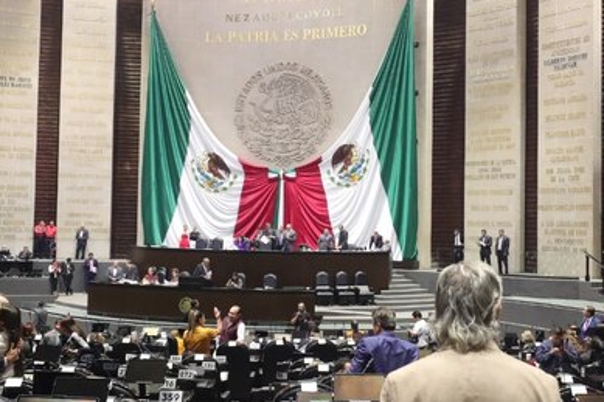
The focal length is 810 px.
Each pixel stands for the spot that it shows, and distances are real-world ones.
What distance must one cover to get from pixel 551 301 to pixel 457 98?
19.1ft

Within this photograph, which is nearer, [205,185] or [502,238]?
[502,238]

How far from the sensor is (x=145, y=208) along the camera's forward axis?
64.8 feet

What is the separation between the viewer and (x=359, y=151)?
747 inches

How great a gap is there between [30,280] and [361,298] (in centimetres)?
727

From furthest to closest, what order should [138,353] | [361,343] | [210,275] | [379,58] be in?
1. [379,58]
2. [210,275]
3. [138,353]
4. [361,343]

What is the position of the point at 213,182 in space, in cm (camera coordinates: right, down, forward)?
(-217, -46, 1991)

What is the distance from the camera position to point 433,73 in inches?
730

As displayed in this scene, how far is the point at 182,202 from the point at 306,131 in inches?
138

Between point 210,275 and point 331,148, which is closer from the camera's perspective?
point 210,275

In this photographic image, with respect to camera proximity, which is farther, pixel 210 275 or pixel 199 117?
pixel 199 117

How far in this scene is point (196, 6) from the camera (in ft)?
66.8

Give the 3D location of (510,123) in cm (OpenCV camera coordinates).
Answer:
(436, -163, 1686)

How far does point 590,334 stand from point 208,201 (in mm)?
12054

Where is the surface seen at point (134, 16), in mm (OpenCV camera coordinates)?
(-4230, -4667, 20557)

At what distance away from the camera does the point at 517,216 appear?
16654 mm

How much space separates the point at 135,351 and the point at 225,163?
12.4 meters

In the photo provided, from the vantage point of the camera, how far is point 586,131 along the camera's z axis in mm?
15570

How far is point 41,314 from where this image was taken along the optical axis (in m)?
13.5

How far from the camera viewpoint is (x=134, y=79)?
20.5m

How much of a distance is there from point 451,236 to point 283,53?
6171 millimetres

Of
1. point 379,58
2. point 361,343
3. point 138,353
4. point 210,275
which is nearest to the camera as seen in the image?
point 361,343

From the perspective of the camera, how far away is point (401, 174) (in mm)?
18252
